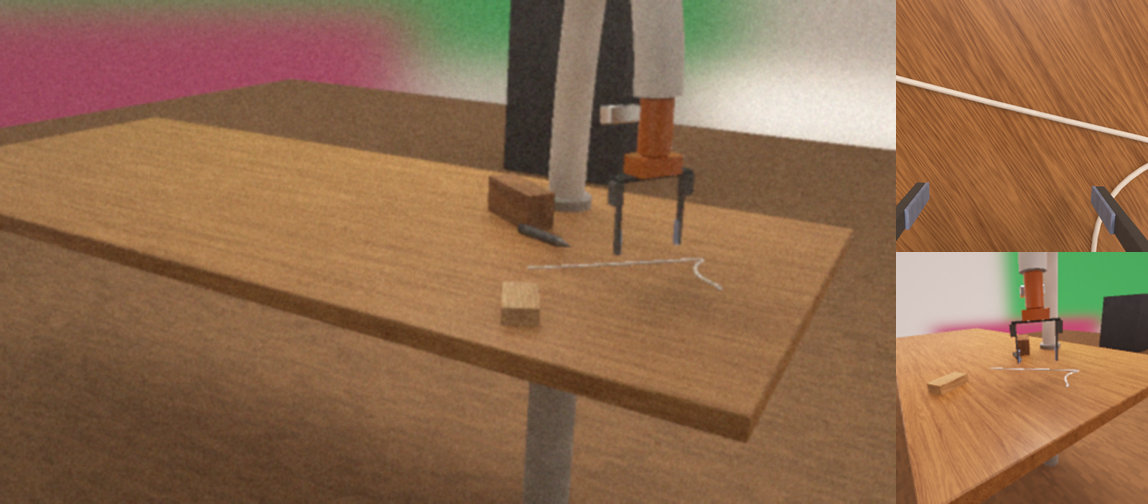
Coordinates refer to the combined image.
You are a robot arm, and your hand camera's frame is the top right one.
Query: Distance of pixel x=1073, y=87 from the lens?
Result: ~7.8 in
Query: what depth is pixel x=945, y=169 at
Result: ~8.0 in
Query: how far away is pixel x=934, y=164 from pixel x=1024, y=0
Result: ~4.8 in
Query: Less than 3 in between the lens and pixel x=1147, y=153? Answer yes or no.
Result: no
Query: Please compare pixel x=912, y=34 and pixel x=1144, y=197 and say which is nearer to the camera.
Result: pixel x=912, y=34
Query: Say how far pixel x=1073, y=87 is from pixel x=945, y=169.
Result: ~4.1 in
